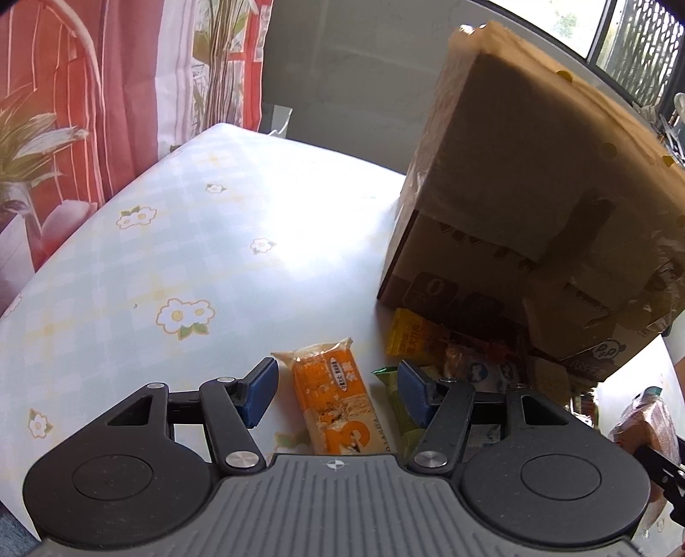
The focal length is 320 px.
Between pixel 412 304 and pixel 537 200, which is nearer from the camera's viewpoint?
pixel 537 200

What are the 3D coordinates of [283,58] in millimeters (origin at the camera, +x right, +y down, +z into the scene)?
(-224, -995, 1101)

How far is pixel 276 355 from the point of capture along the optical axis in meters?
0.204

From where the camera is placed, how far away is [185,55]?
350 mm

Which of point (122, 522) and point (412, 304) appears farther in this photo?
point (412, 304)

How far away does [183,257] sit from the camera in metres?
0.262

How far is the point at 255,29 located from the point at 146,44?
0.339m

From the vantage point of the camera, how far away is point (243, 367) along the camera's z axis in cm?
21.0

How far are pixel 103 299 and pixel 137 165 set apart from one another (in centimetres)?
26.4

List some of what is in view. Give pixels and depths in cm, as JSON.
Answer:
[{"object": "tabletop", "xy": [192, 239], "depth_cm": 27.8}, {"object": "orange cracker bar", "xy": [332, 398], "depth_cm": 17.9}, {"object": "yellow packet", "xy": [410, 334], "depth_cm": 24.2}]

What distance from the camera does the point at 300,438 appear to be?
0.186m

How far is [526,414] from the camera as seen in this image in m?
0.080

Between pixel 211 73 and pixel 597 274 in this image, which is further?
pixel 211 73

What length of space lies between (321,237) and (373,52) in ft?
3.966

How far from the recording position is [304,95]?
1.235m

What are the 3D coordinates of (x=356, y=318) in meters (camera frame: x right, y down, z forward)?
(0.017, 0.022, 0.259)

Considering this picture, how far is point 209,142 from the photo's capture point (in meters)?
0.419

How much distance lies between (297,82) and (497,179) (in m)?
1.351
